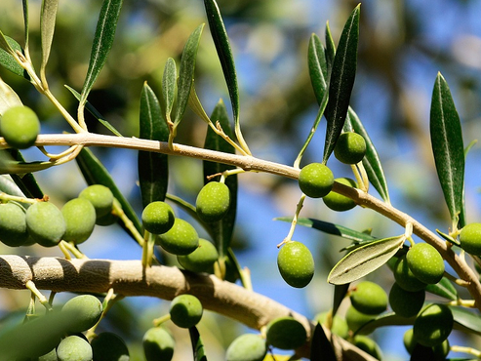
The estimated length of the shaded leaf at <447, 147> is seven centimetres.
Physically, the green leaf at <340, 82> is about six centimetres in length.
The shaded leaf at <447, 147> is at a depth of forty-six centimetres.
